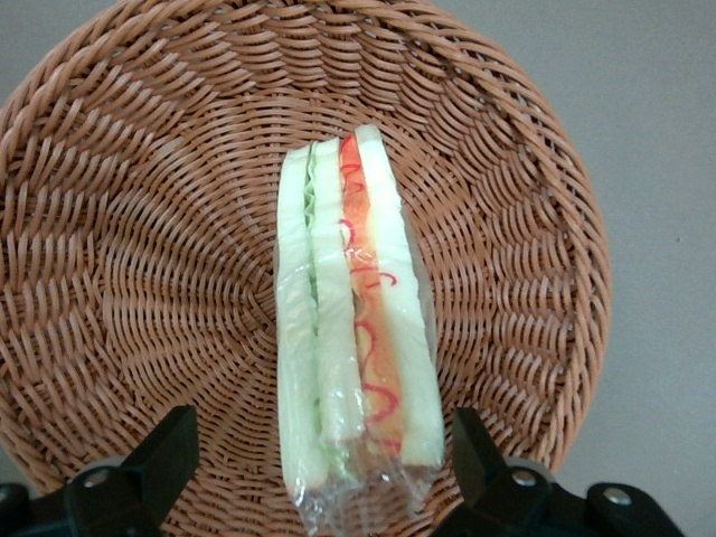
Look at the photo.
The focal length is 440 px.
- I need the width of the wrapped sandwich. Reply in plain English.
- It measures about 5.3 cm.
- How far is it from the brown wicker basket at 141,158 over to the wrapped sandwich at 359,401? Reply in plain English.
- approx 17.9 cm
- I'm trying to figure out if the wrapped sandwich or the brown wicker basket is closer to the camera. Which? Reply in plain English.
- The wrapped sandwich, it seems.
